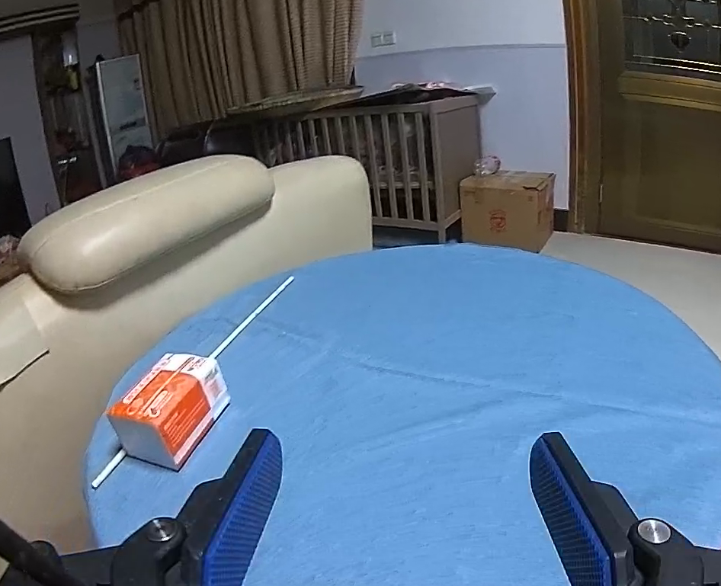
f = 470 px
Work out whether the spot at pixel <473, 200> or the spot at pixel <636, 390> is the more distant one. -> spot at pixel <473, 200>
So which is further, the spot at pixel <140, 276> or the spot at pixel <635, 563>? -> spot at pixel <140, 276>
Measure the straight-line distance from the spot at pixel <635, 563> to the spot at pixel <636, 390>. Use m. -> 0.56
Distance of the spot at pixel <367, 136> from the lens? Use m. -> 2.50
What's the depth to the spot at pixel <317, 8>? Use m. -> 2.96
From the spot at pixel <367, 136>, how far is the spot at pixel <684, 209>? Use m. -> 1.95
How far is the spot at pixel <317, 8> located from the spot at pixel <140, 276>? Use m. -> 2.99
